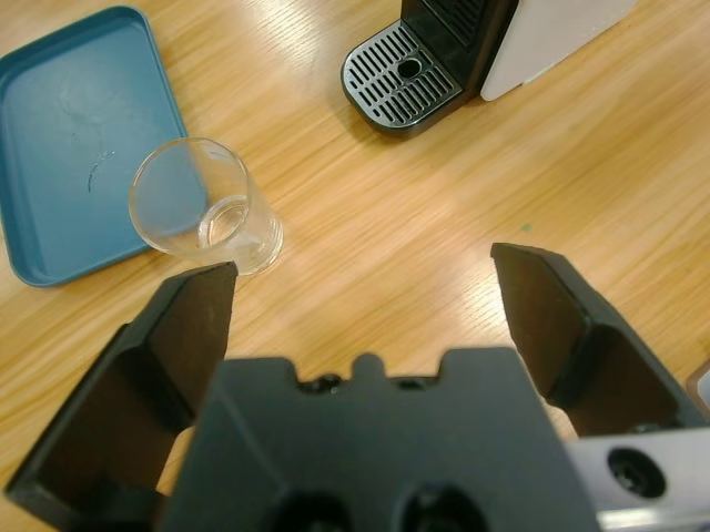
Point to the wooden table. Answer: (388, 222)
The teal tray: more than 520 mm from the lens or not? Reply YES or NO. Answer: NO
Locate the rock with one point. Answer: Not in frame
